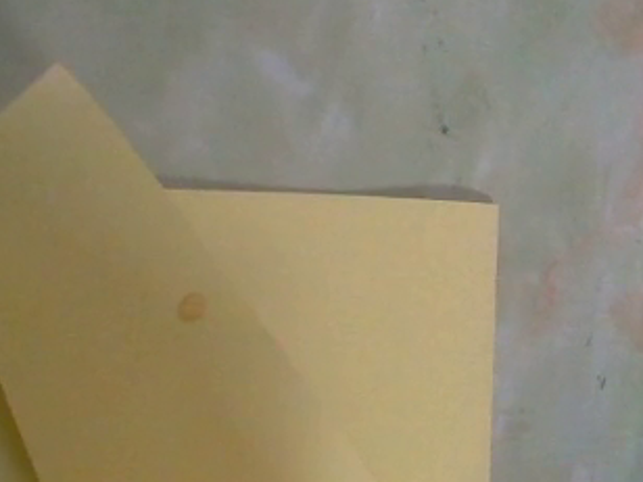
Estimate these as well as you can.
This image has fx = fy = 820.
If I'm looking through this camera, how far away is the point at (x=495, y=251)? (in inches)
about 4.8 inches
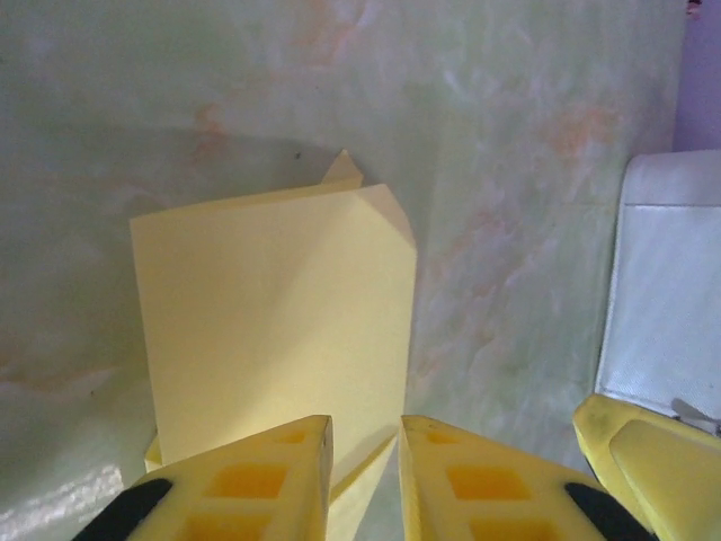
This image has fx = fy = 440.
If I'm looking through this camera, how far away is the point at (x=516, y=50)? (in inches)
about 8.3 inches
